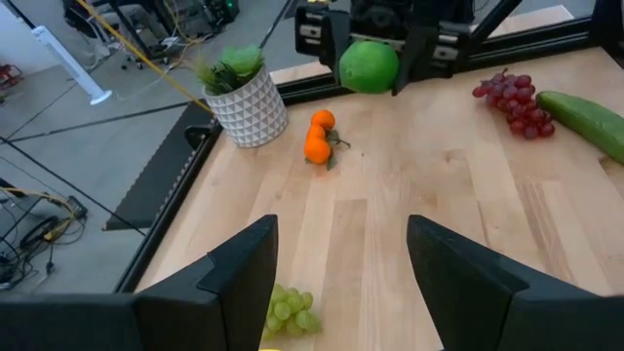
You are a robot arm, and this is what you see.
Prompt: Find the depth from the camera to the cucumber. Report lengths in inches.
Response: 15.6 inches.

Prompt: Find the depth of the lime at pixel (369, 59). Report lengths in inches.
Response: 10.6 inches.

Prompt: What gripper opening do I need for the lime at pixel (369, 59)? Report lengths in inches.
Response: 2.0 inches.

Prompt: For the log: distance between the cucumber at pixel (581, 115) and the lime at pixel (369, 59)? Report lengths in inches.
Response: 12.5 inches.

